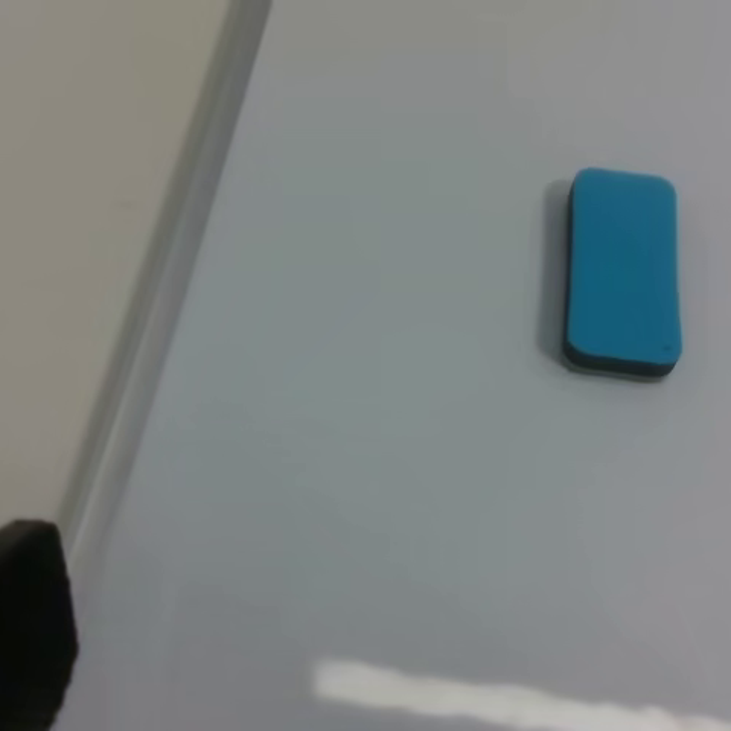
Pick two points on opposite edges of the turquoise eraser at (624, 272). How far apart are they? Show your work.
Physical span ~ 4.9 cm
Endpoints: (568, 270), (676, 275)
Span in pixels = sqrt((676 - 568)**2 + (275 - 270)**2) = 108 px
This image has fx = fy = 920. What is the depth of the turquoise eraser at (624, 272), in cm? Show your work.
Depth = focal length * physical span / span in pixels = 920 * 4.9 / 108 = 41.7 cm
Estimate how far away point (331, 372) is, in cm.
39.6
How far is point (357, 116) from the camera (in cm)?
48.2
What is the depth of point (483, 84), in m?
0.50
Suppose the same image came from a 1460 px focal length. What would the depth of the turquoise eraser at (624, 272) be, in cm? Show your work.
Depth = focal length * physical span / span in pixels = 1460 * 4.9 / 108 = 66.2 cm
